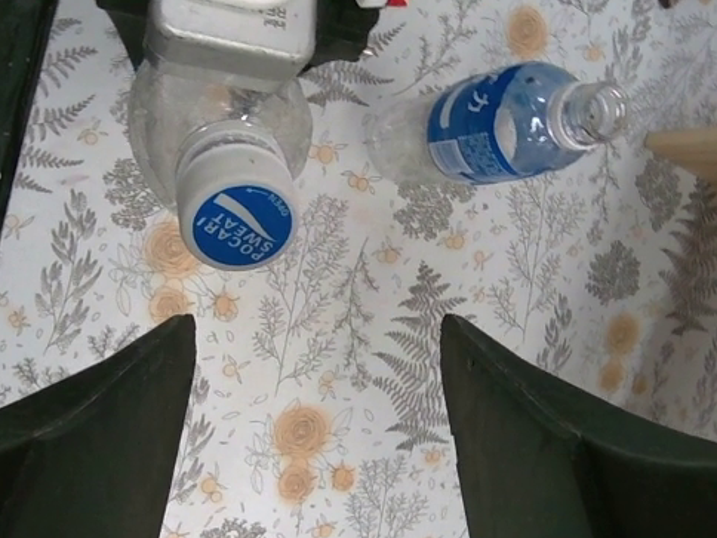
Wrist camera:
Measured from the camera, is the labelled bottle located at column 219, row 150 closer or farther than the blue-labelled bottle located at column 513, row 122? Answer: Closer
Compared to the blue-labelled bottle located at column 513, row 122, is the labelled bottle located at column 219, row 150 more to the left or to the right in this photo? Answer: Left
